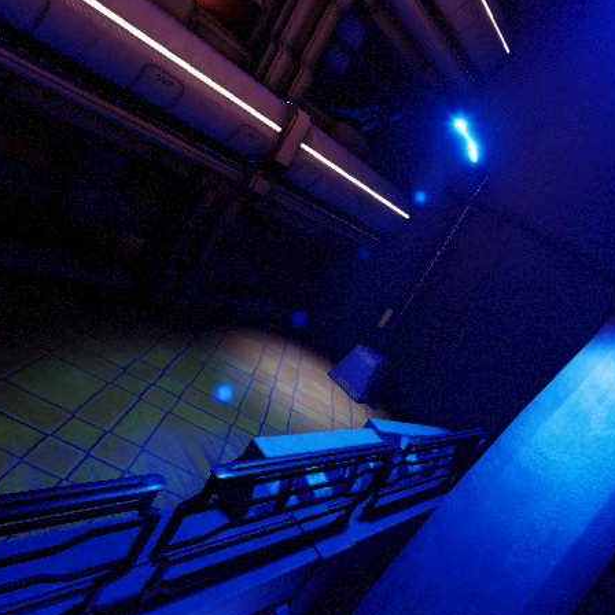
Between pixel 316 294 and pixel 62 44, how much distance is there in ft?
27.3

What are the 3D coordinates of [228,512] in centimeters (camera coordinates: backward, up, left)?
(-521, -231, 87)

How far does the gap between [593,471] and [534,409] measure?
930 millimetres

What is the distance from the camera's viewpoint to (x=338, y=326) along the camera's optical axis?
1238 centimetres

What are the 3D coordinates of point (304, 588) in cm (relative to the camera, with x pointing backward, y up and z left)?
(-492, -299, 2)

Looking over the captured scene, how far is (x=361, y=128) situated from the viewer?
1045 cm

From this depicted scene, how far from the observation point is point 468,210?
407 inches

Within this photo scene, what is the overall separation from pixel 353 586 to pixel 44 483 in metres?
5.35

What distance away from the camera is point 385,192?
1032 cm

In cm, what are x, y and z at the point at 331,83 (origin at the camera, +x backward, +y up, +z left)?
(-928, 492, -54)

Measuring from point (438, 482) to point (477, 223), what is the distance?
232 inches

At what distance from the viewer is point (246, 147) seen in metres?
7.69

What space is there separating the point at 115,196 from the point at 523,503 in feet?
25.6

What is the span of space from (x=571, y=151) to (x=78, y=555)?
10713mm

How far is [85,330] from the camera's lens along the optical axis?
23.3ft

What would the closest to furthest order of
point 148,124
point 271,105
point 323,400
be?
point 148,124 → point 271,105 → point 323,400

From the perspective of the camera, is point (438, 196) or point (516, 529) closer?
point (516, 529)

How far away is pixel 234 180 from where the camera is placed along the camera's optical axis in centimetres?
817

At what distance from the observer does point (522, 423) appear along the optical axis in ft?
17.7

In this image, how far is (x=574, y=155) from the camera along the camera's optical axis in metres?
9.04

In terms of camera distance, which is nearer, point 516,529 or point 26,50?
point 516,529

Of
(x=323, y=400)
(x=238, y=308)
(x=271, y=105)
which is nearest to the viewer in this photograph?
(x=271, y=105)

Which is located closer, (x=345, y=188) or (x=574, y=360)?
(x=574, y=360)
